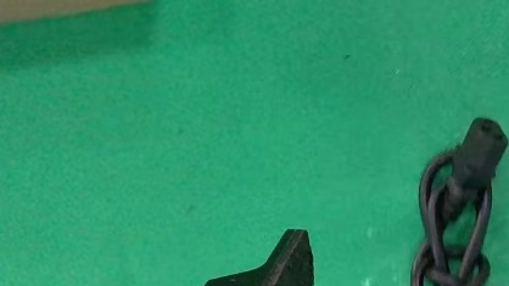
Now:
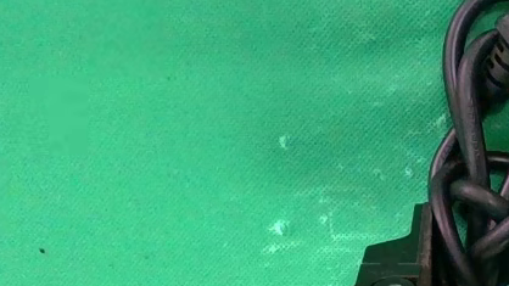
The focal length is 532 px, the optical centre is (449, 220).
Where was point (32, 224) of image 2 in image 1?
out of view
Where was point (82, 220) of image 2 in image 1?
out of view
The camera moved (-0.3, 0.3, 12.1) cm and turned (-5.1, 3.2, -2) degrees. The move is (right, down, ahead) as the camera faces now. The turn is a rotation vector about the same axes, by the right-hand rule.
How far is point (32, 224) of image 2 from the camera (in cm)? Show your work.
Match in image 1: out of view, so can't triangulate
Depth ≈ 18.5 cm
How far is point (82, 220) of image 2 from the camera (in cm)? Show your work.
Match in image 1: out of view, so can't triangulate
Depth ≈ 18.5 cm
